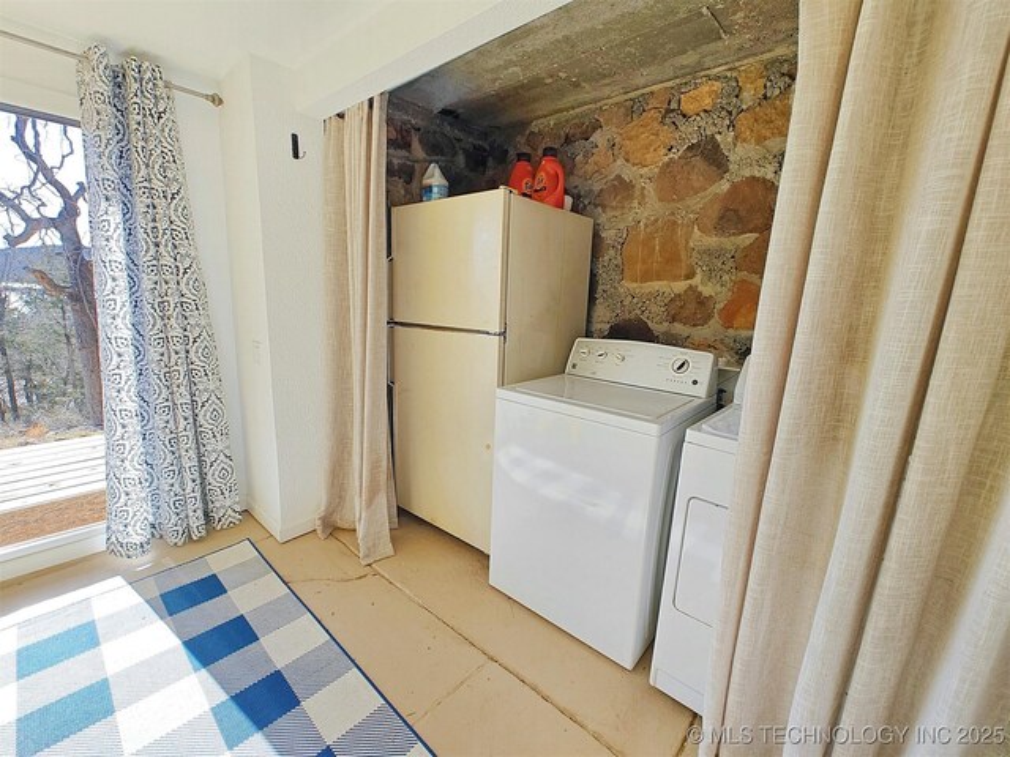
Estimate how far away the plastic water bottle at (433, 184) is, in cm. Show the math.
Endpoints: (434, 162), (434, 200)
Actual span ≈ 18.7 cm
Span in pixels = 200 - 162 = 38 px
Focal length ≈ 420 px
Depth = focal length × actual span / span in pixels = 420 × 18.7 / 38 = 206.7 cm
